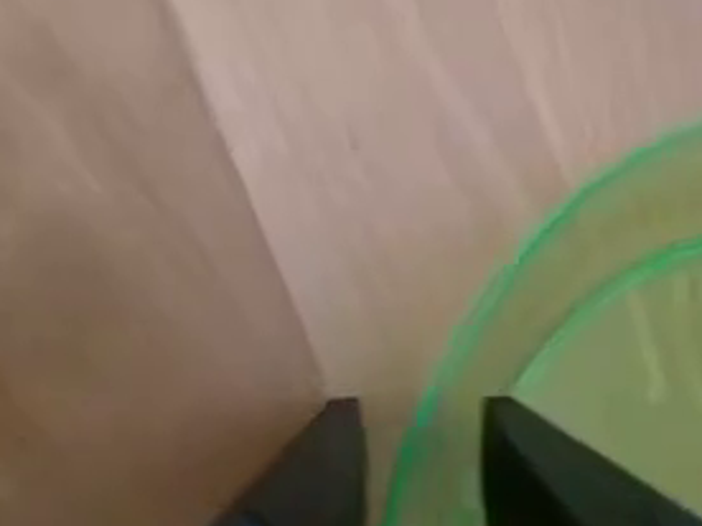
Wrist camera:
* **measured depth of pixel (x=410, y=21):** 0.117 m
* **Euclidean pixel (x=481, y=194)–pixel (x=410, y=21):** 0.026 m
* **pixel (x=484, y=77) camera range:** 0.120 m
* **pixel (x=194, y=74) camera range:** 0.107 m
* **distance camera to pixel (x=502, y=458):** 0.091 m
